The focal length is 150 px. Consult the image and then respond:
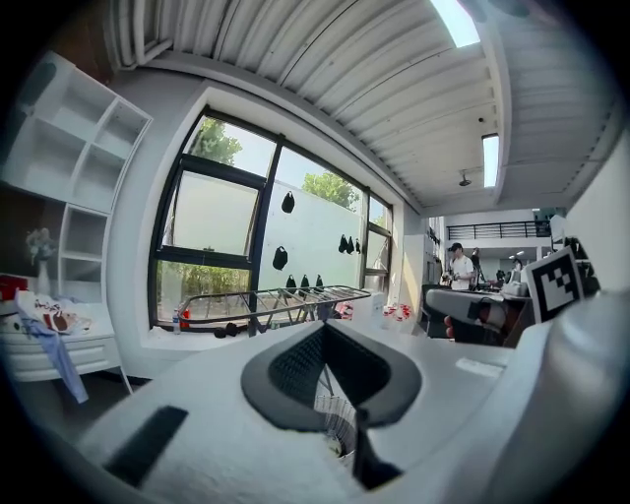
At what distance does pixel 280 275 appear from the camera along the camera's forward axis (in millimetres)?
1576

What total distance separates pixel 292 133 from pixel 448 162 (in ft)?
7.55

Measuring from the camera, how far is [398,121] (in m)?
1.31

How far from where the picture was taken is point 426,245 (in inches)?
96.47

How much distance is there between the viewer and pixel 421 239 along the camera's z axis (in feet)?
7.81

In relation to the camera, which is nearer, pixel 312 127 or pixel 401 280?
pixel 312 127

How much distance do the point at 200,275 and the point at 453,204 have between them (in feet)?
15.25

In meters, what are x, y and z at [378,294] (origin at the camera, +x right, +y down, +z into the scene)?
(0.688, 0.539, 1.628)

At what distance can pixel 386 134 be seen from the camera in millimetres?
1555

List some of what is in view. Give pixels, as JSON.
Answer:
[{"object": "person", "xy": [460, 269]}]

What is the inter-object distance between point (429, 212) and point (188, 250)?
456.0cm

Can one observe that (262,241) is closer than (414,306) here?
Yes

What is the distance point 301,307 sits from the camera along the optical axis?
0.81 metres

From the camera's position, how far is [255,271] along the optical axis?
1.33 m

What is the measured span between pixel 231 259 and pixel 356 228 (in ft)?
5.99

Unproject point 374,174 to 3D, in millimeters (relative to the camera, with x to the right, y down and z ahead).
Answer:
(862, -1160, 2113)

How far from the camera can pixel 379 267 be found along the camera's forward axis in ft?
8.89

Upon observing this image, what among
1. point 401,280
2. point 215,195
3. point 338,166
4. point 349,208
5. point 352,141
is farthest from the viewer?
point 401,280
